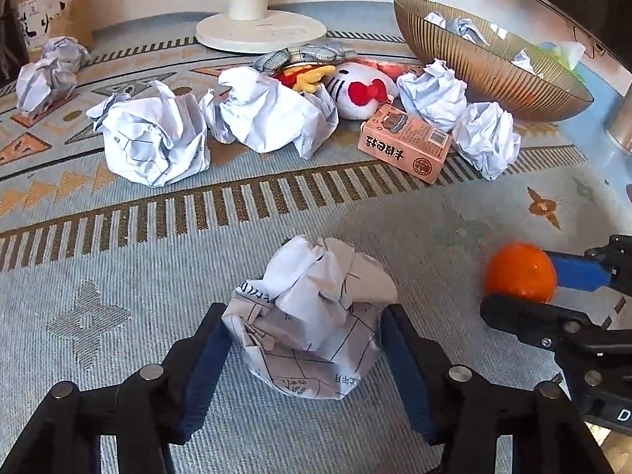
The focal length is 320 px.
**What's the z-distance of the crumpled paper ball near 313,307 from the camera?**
Roughly 10 centimetres from the viewpoint.

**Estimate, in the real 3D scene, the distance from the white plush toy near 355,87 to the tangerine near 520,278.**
I get 15 centimetres.

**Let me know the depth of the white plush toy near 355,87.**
20 centimetres.

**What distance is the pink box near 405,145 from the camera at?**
Roughly 19 centimetres.

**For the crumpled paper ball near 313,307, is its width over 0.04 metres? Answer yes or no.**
Yes.

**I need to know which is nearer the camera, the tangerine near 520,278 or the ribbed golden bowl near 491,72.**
Going with the tangerine.

